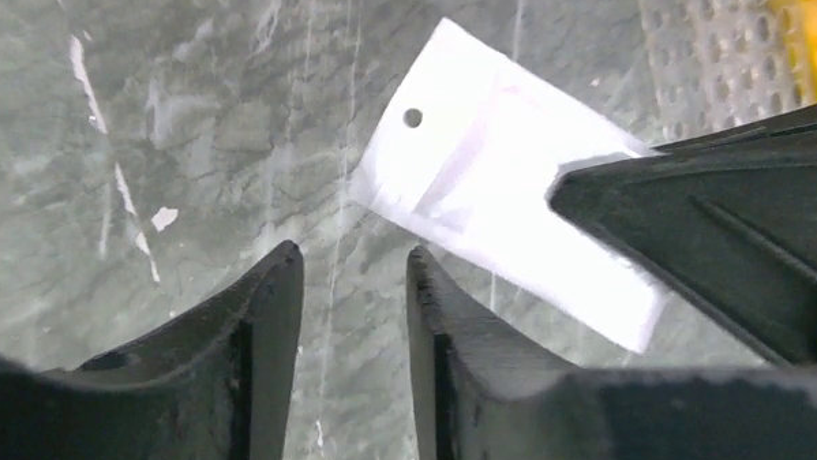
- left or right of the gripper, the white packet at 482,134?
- Right
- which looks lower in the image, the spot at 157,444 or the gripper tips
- The spot at 157,444
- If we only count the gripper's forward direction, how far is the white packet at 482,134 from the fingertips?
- 39 mm
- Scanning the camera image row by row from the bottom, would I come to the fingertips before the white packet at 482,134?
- Yes
